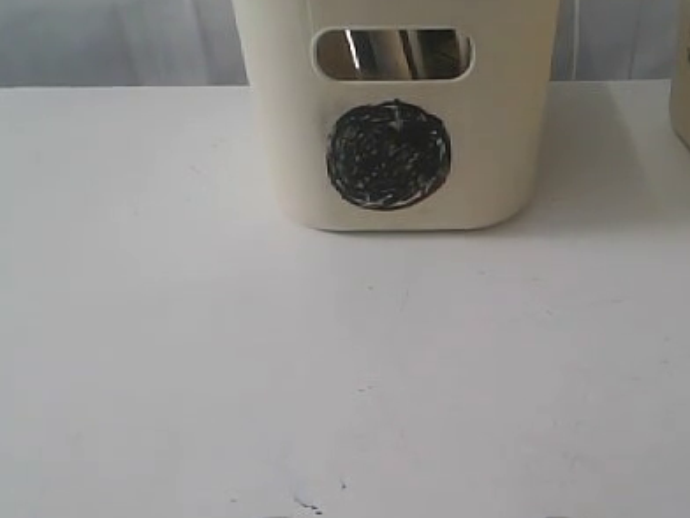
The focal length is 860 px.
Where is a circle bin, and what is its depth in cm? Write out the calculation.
Position in the image: (395, 152)
Edges: (254, 98), (544, 98)
Apparent span = 544 - 254 = 290 px
True span: about 15.4 cm
Distance = focal length * true span / apparent span = 860 * 15.4 / 290 = 45.7 cm
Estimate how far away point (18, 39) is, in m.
0.743
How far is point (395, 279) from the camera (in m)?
0.465
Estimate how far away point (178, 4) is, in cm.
72.3
